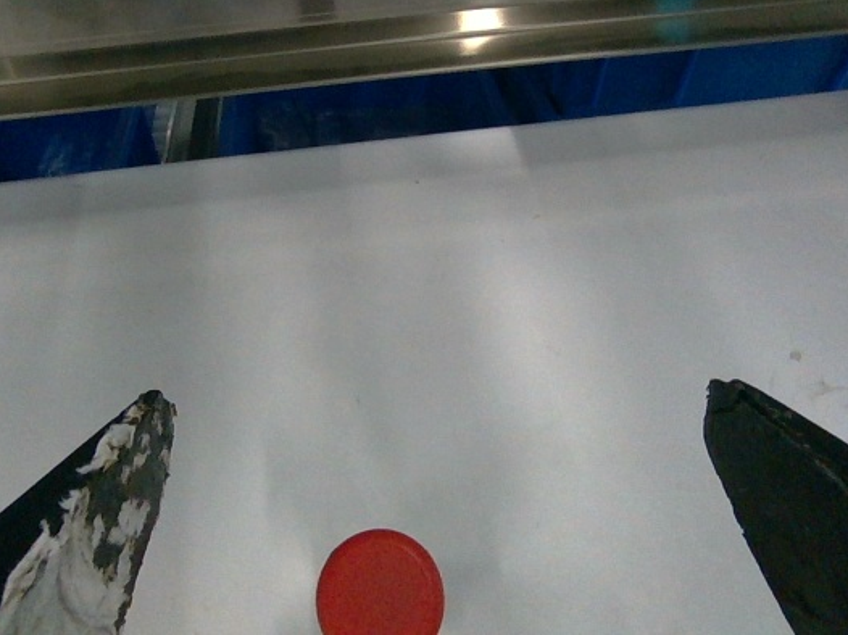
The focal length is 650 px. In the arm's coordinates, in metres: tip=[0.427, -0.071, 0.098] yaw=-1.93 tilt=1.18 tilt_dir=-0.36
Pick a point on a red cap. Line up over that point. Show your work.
Red cap: pixel (381, 589)
Spot straight below the gripper: (427, 569)
Gap right in the image ~ -0.013 m
Gap up in the image ~ -0.005 m
Image right, in the arm's axes = (cos(yaw), sin(yaw)) = (cos(-1.93), sin(-1.93)) = (-0.352, -0.936)
Image up, in the arm's axes = (-sin(yaw), cos(yaw)) = (0.936, -0.352)
Move = gap right * image right + gap up * image up = -0.013 * (-0.352, -0.936) + (-0.005) * (0.936, -0.352) = (0.000, 0.014) m
Goal = tip + move = (0.427, -0.071) + (0.000, 0.014) = (0.427, -0.057) m
Length of the move = sqrt(0.000**2 + 0.014**2) = 0.014 m
Lined up before moving (within 0.02 m)? 0.014 < 0.02, so yes
